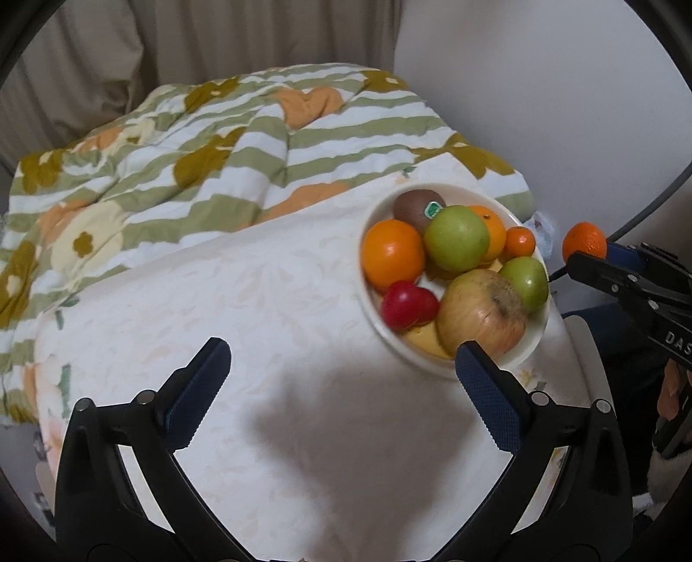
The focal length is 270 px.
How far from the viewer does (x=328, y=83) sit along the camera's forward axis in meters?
0.74

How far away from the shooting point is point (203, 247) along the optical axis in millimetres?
254

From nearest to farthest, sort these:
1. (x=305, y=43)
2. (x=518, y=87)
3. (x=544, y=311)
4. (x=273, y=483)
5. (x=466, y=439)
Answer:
(x=273, y=483)
(x=466, y=439)
(x=544, y=311)
(x=518, y=87)
(x=305, y=43)

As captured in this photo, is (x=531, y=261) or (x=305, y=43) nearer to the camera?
(x=531, y=261)

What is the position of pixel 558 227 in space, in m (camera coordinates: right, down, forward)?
(0.618, -0.106, 0.584)

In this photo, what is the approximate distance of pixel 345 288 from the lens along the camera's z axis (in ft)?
0.76

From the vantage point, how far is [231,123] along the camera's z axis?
0.62 m

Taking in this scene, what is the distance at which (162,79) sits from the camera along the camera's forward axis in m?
0.74

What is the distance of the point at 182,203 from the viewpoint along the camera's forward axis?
50.0 cm

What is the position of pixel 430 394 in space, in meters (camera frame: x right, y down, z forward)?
(0.070, 0.106, 0.191)

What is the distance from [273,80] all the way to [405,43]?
0.61 meters

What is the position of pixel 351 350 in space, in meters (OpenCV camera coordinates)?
(0.005, 0.070, 0.207)

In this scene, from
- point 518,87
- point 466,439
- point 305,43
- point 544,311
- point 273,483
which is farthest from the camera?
point 305,43

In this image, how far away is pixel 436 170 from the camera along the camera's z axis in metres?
0.31

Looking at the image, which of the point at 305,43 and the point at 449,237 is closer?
the point at 449,237

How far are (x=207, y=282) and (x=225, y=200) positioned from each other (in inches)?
9.74

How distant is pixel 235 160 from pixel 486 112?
2.532 feet

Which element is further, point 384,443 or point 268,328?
point 268,328

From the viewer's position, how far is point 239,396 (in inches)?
7.13

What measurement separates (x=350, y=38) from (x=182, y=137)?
0.94 meters

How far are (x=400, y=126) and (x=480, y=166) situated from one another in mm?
291

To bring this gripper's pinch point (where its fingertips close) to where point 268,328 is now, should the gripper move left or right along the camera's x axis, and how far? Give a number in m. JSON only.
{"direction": "left", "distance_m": 0.063}

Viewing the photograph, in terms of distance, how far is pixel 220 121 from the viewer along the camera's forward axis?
631mm

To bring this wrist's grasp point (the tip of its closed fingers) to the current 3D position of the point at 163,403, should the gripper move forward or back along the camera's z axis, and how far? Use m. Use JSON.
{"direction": "back", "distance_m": 0.072}

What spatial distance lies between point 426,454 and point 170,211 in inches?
24.21

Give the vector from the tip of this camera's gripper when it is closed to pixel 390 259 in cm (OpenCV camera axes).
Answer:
(3.3, -3.9, 5.9)

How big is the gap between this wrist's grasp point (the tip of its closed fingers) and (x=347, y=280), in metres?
0.11
